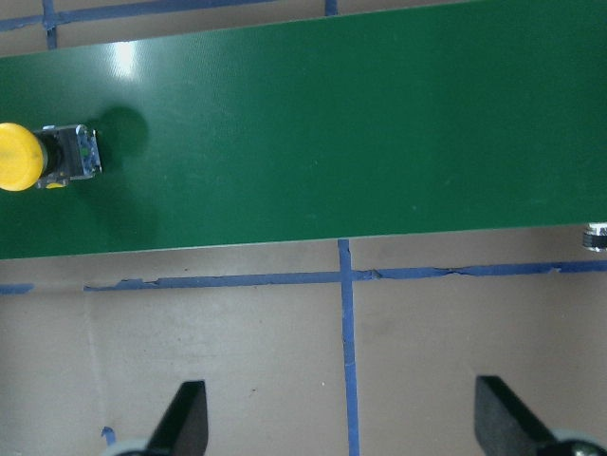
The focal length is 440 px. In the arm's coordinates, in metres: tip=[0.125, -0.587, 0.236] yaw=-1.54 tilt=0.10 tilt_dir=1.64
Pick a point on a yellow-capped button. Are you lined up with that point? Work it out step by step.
Yellow-capped button: at (22, 156)
Spot straight below the gripper: (344, 262)
Gap right in the picture: about -0.191 m
Gap up in the picture: about 0.094 m
Picture right, in the arm's axes = (cos(yaw), sin(yaw)) = (cos(-1.54), sin(-1.54)) = (0.031, -1.000)
Picture up, in the arm's axes = (-sin(yaw), cos(yaw)) = (1.000, 0.031)
Move = gap right * picture right + gap up * picture up = -0.191 * (0.031, -1.000) + 0.094 * (1.000, 0.031) = (0.088, 0.194) m
New position = tip + move = (0.125, -0.587) + (0.088, 0.194) = (0.213, -0.393) m
Length of the move = sqrt(0.088^2 + 0.194^2) = 0.213 m
Lined up (within 0.02 m)? 0.213 >= 0.02, so no
